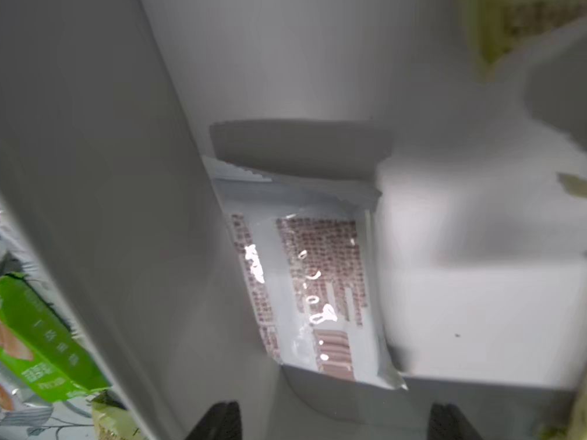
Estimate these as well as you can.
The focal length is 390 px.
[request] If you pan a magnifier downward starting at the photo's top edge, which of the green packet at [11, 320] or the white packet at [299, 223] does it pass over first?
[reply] the white packet
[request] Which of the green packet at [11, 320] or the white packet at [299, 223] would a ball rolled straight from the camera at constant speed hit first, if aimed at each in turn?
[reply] the white packet
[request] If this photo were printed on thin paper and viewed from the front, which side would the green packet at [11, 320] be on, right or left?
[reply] left
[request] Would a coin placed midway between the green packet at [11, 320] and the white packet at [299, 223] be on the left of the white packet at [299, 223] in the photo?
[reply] yes
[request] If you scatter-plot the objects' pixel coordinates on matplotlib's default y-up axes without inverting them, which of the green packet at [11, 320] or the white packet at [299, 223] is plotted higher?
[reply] the green packet
